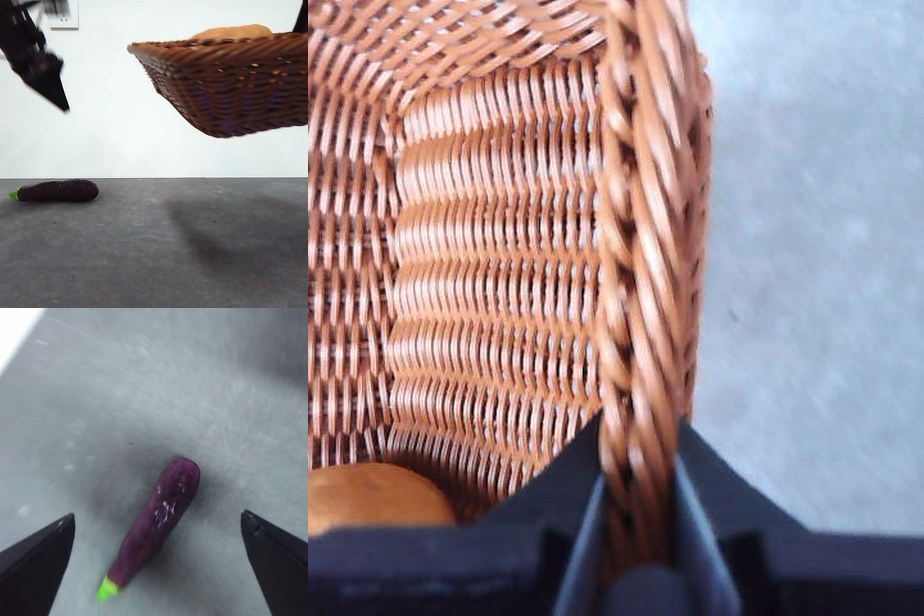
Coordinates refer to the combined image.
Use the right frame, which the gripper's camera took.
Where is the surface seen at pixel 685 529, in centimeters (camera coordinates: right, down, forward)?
(1.1, 3.5, 9.1)

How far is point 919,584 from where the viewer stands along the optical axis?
52 mm

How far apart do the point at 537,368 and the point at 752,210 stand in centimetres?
22.0

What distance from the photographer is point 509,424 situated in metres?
0.19

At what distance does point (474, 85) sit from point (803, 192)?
0.684ft

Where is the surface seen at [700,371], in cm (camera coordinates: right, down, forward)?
(5.1, 3.8, 34.5)

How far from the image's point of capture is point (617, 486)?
96 millimetres

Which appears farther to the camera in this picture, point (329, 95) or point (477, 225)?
point (329, 95)

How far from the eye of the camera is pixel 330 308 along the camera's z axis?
0.753ft

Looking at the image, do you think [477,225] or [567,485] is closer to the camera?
[567,485]

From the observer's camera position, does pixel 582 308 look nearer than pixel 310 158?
Yes

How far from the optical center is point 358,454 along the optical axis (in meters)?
0.23

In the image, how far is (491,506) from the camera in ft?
0.62

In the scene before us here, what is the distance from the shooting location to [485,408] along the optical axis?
0.19 metres

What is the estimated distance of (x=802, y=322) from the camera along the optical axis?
322 mm

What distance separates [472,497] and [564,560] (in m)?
0.14

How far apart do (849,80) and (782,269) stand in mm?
123

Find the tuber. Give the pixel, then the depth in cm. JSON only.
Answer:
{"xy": [339, 502], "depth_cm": 18.6}
